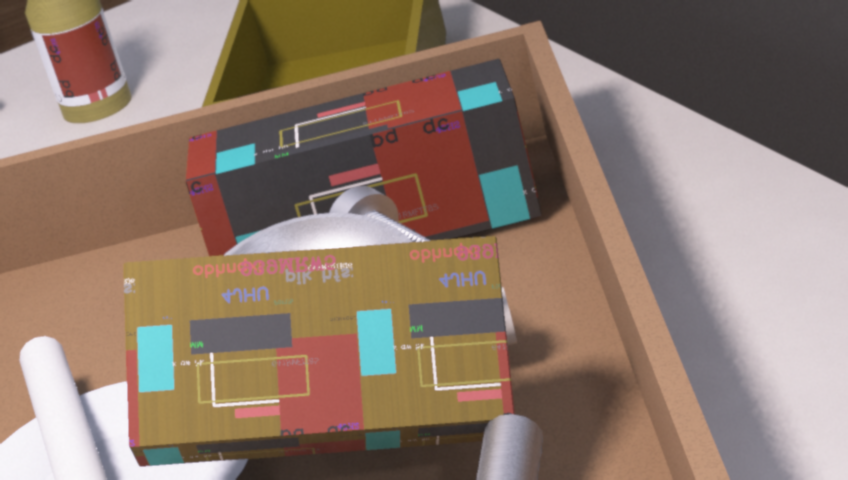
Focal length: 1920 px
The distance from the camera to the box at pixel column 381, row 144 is 109.5 centimetres.
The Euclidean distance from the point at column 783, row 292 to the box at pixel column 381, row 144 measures 24.4 centimetres.
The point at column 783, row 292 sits 101.0 centimetres from the camera.
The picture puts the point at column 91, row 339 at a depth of 112.9 centimetres.
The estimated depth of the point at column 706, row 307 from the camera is 101.5 centimetres.
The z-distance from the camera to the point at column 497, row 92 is 110.4 centimetres.
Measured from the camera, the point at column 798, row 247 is 104.5 centimetres away.
